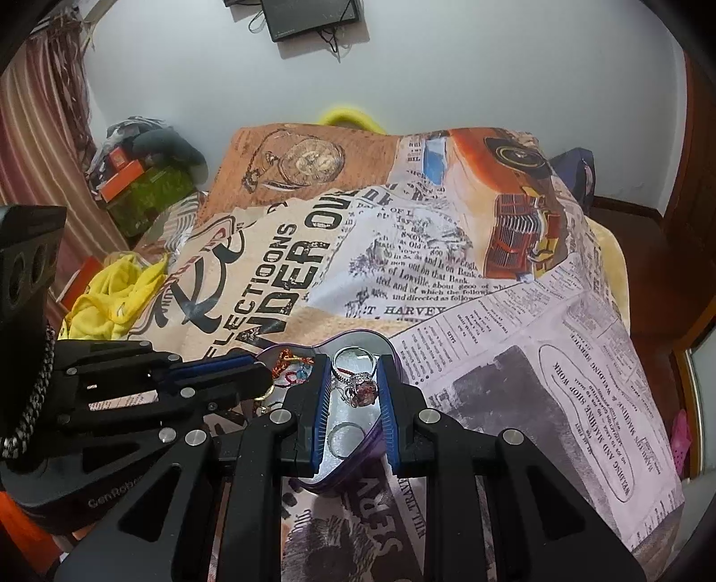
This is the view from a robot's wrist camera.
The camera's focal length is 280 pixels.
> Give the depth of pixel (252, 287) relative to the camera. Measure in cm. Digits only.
26.5
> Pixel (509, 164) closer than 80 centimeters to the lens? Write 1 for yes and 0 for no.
1
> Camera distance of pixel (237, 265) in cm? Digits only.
28.6
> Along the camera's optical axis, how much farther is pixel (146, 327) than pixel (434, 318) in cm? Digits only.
3.6
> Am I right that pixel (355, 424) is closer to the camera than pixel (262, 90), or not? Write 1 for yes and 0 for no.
1
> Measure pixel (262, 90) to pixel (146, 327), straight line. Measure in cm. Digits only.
134.5
